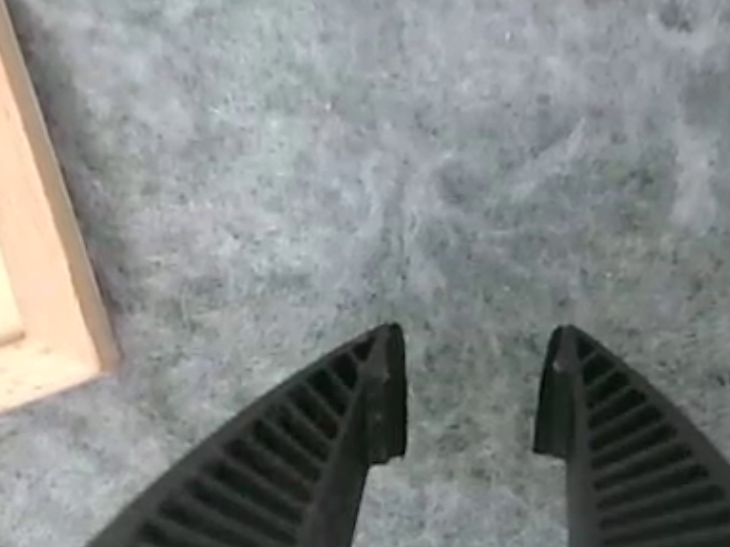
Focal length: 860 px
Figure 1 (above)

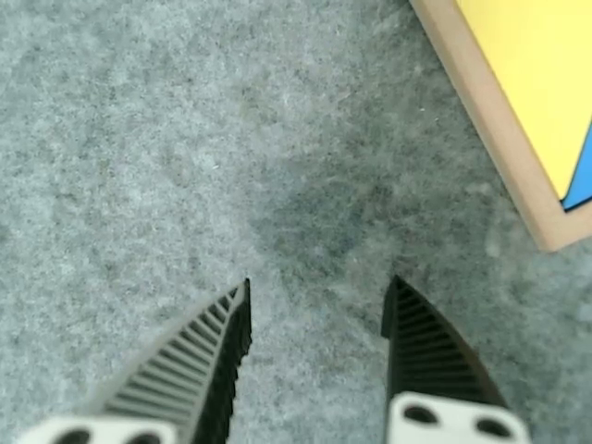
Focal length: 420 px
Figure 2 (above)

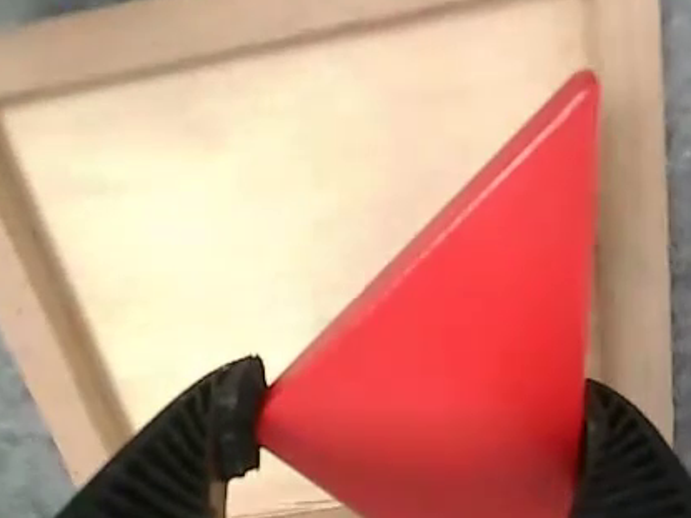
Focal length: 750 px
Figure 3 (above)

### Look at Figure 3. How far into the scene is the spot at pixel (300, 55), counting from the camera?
127 mm

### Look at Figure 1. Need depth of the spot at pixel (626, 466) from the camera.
99 mm

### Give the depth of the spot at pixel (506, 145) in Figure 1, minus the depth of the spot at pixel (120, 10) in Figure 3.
30 mm

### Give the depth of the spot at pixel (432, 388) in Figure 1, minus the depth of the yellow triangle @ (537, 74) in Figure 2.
26 mm

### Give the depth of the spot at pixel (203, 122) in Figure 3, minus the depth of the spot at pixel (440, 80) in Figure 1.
-22 mm

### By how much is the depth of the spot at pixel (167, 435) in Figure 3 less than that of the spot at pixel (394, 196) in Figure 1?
46 mm

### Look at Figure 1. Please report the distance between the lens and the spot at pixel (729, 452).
149 mm

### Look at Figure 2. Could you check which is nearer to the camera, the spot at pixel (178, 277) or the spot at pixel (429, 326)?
The spot at pixel (429, 326)

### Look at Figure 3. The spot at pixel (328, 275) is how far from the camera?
146 mm

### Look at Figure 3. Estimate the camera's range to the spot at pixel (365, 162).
136 mm

